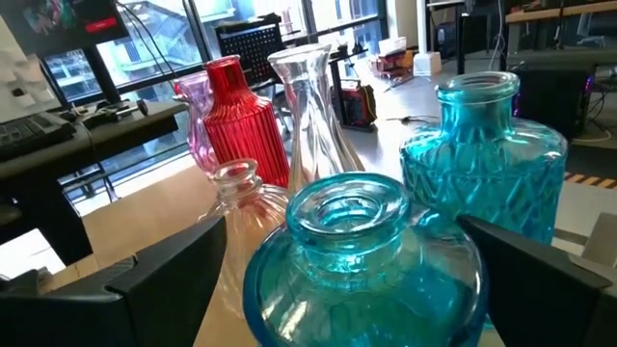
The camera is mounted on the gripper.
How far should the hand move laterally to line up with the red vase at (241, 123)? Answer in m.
0.068 m to the left

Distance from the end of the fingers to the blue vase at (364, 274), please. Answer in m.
About 0.035 m

